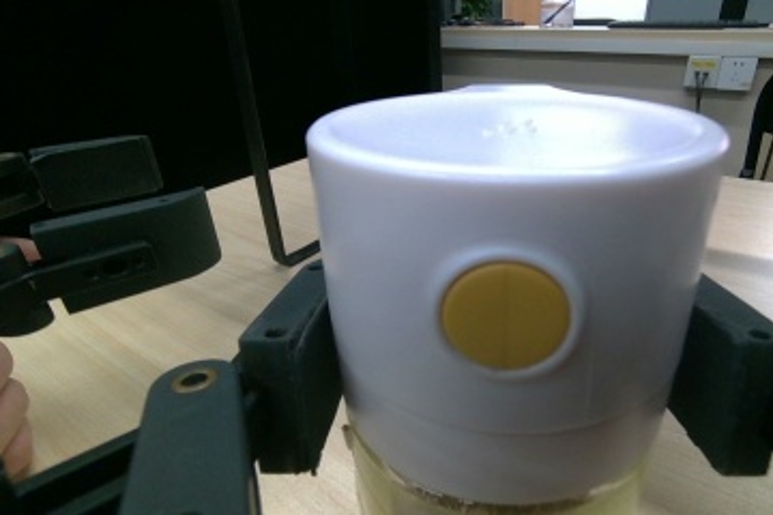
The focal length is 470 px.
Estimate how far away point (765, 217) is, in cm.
37.4
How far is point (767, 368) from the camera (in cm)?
6.8
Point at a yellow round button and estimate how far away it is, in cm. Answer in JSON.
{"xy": [503, 301], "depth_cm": 5.5}
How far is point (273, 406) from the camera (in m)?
0.070
